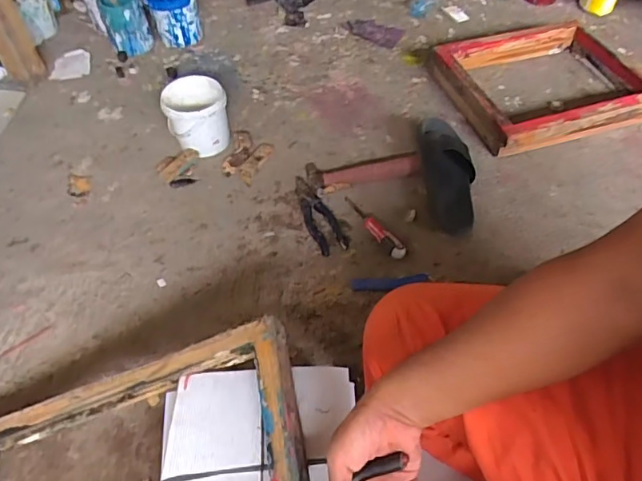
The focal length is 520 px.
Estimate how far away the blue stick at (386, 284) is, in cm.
91.0
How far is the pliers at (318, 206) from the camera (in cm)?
100.0
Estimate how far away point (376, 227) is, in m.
0.969
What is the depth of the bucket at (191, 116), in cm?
107.8
